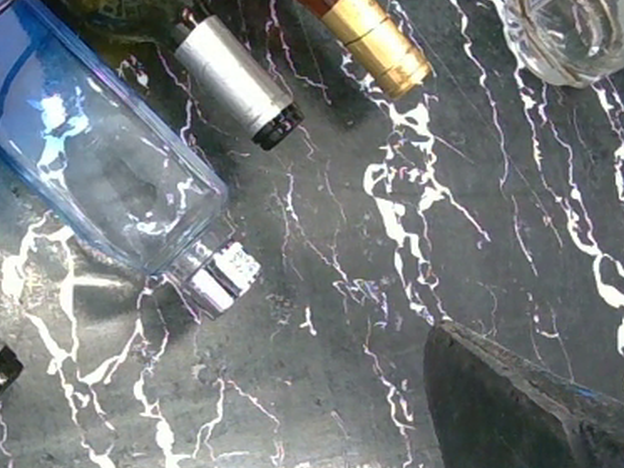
**Question:** How far away from the viewer does point x=293, y=20 sit (cm)? Roughly is fine. Answer in a sentence.
**Answer:** The depth is 45 centimetres.

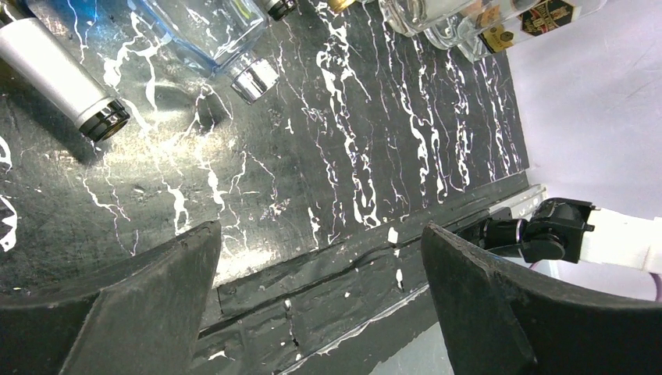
**Question:** How far away from the viewer does point x=402, y=356 sit (cm)? Roughly is fine. Answer in a sentence.
**Answer:** The depth is 42 centimetres.

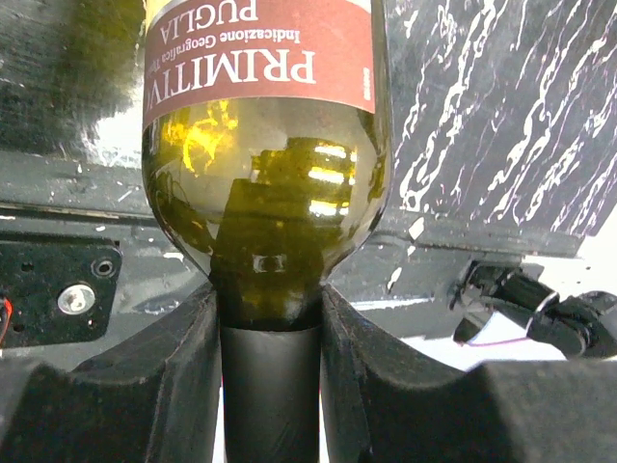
**Question:** How far away from the viewer does point x=306, y=346 sit (cm)? Roughly is fine. Answer in a sentence.
**Answer:** The depth is 11 centimetres.

